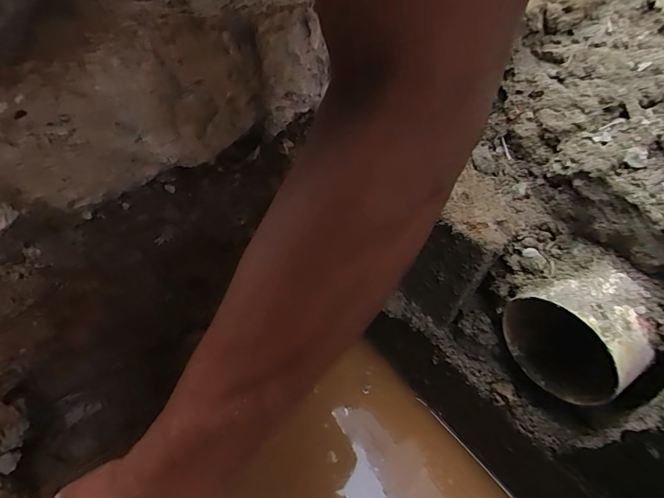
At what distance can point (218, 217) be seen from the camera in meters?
0.373

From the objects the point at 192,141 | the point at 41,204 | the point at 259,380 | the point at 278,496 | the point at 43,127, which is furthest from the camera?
the point at 278,496

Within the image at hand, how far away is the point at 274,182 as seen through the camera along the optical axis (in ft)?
1.311

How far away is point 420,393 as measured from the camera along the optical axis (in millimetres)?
579

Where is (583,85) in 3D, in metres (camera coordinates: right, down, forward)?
(0.225, -0.146, 0.383)

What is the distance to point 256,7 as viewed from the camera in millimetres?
315

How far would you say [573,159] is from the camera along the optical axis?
1.246 feet

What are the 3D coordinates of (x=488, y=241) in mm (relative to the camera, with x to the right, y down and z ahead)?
(144, -7, 393)

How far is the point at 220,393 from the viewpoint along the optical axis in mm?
196

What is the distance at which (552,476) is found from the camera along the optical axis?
0.435m

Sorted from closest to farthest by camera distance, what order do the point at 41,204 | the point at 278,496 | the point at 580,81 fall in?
1. the point at 41,204
2. the point at 580,81
3. the point at 278,496

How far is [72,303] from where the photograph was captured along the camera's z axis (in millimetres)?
318

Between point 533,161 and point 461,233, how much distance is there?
10.1 cm

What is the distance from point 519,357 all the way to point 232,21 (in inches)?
15.95

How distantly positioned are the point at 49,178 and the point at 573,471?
50.9 cm

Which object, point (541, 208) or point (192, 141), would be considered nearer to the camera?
point (192, 141)

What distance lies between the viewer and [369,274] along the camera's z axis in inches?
6.12

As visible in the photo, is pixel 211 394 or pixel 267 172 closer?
pixel 211 394

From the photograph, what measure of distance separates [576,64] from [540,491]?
0.435 m

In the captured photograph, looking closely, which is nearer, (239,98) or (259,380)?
(259,380)

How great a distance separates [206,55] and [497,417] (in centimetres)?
44.9

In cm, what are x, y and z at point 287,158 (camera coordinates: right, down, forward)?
(-4.0, -8.3, 39.4)

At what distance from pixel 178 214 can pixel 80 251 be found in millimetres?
79
